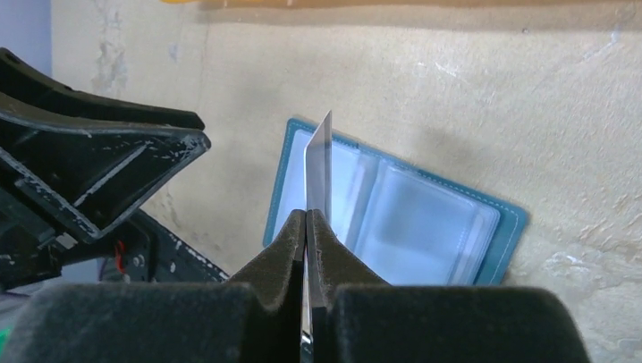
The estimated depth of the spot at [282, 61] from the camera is 274 mm.
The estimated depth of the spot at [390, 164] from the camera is 223 mm.
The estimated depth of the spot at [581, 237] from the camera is 175 mm.
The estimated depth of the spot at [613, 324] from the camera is 171 mm.
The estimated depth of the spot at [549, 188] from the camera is 180 mm.
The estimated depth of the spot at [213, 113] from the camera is 330 mm.
